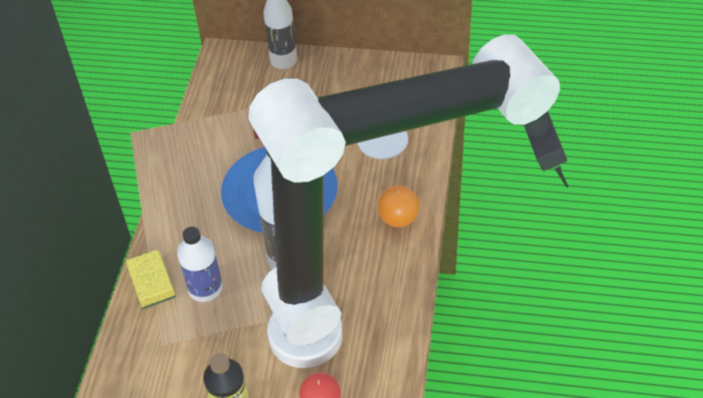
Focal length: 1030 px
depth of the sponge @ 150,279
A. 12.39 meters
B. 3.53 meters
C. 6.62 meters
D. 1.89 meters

D

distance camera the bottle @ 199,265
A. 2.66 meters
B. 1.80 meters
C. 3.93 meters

B

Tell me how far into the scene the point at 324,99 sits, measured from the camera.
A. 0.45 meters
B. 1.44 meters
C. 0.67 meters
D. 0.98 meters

B

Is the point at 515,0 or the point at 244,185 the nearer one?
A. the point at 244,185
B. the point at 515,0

A

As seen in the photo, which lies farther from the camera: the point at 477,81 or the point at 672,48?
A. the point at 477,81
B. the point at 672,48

B

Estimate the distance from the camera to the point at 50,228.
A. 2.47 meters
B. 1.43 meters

A

